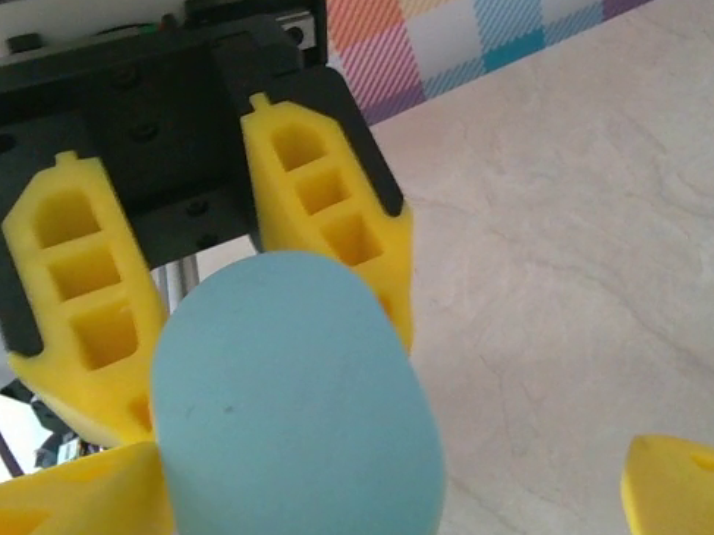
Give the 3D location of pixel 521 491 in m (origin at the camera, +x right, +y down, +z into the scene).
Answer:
(0.113, 0.154, 0.392)

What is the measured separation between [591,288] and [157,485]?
1.439 feet

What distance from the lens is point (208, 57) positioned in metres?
0.134

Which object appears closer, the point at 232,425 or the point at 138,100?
the point at 232,425

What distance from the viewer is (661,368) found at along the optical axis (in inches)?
16.07

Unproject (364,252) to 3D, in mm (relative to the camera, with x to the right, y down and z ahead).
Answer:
(2, -3, 124)

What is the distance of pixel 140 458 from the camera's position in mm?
86

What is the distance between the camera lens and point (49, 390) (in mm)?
101

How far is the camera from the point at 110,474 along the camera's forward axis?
8.0 centimetres

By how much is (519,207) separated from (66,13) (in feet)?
1.535

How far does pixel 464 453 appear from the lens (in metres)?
0.421

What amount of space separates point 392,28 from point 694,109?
13.45 inches

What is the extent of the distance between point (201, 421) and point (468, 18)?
2.309 ft

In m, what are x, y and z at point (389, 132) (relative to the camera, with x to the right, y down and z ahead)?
(0.038, -0.158, 0.671)

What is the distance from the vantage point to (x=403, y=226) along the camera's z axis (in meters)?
0.122

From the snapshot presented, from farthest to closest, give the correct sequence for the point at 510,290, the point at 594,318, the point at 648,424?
1. the point at 510,290
2. the point at 594,318
3. the point at 648,424

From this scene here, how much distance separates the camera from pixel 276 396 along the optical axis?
8.8cm

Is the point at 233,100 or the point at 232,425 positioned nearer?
the point at 232,425

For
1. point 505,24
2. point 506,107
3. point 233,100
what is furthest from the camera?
point 505,24

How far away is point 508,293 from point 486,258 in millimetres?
45

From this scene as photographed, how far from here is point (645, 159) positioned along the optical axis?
0.527 meters

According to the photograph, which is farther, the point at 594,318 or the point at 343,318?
the point at 594,318

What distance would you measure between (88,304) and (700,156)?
1.821 ft
